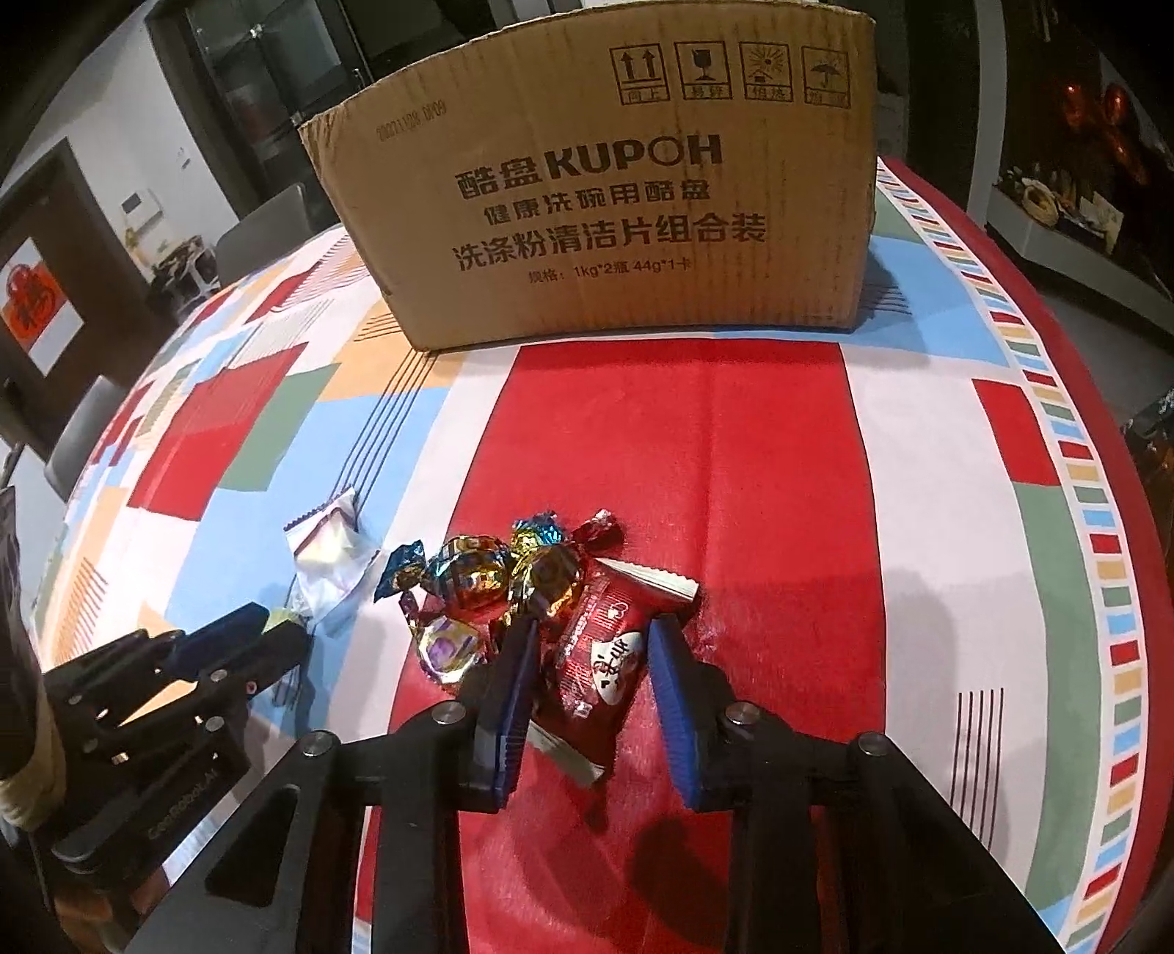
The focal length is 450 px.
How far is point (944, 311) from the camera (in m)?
0.179
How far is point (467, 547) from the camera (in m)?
0.142
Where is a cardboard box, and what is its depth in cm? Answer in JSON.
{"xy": [662, 164], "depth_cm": 12.9}
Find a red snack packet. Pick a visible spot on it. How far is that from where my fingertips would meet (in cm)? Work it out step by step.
Where the fingertips would meet: at (597, 630), depth ≈ 12.9 cm
Red snack packet: at (593, 667), depth ≈ 11.5 cm
Forward = object depth - fingertip depth = 11.5 - 12.9 = -1.4 cm
Right of the fingertips ≈ -0.1 cm
Down from the fingertips ≈ 0.6 cm
Total distance = √(forward² + right² + down²) = √((-1.4)² + (-0.1)² + 0.6²) = 1.5 cm
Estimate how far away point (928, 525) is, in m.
0.128
